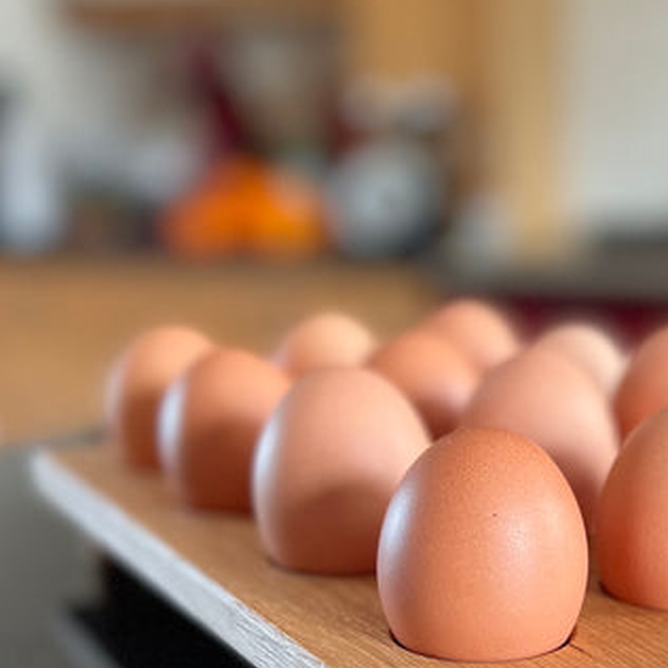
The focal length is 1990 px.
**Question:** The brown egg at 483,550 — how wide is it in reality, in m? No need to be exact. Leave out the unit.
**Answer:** 0.05

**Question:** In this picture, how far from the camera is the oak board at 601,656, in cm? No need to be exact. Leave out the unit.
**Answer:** 50

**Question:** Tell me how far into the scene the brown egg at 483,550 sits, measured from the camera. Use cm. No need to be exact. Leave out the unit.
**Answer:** 49

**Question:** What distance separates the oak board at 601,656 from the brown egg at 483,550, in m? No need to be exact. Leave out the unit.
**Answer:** 0.04

